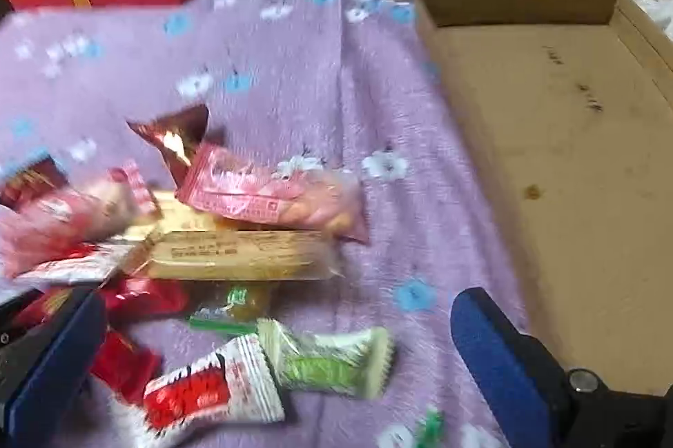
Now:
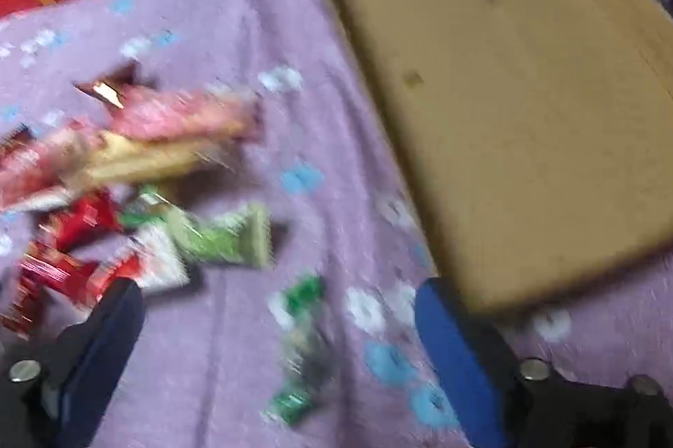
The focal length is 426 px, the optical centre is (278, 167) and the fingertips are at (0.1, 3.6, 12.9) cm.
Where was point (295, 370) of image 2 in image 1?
out of view
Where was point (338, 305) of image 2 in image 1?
[454, 444]
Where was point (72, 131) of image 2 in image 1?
[115, 183]
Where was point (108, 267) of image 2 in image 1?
[180, 381]
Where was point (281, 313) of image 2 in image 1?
out of view
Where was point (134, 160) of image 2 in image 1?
[209, 244]
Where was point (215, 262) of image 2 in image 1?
[317, 390]
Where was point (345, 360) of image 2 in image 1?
out of view
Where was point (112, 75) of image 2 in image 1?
[179, 122]
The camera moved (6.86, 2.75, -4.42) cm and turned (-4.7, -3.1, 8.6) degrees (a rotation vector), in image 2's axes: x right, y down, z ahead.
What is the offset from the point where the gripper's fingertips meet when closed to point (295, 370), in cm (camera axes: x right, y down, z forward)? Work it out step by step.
In image 1: out of view, so can't triangulate
Estimated depth: about 17.5 cm
Right of the camera: about 0.8 cm
Down from the camera: about 9.1 cm
Offset = (right, down, depth) - fingertips = (0.8, 9.1, 17.5) - (0.1, 3.6, 12.9) = (0.7, 5.5, 4.6) cm
Is that point where the fingertips would close? no
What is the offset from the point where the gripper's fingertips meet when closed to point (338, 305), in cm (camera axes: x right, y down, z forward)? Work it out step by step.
In image 1: (454, 444)
Lens distortion: too large to triangulate
Estimated depth: about 18.6 cm
Right of the camera: about 2.7 cm
Down from the camera: about 6.3 cm
Offset = (right, down, depth) - fingertips = (2.7, 6.3, 18.6) - (0.1, 3.6, 12.9) = (2.6, 2.7, 5.7) cm
Is that point where the fingertips would close? no
